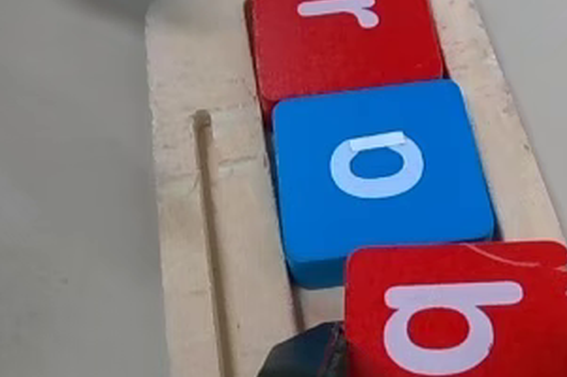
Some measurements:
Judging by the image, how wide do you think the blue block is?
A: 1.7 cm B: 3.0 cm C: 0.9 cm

B

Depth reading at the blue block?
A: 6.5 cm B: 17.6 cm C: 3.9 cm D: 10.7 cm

D

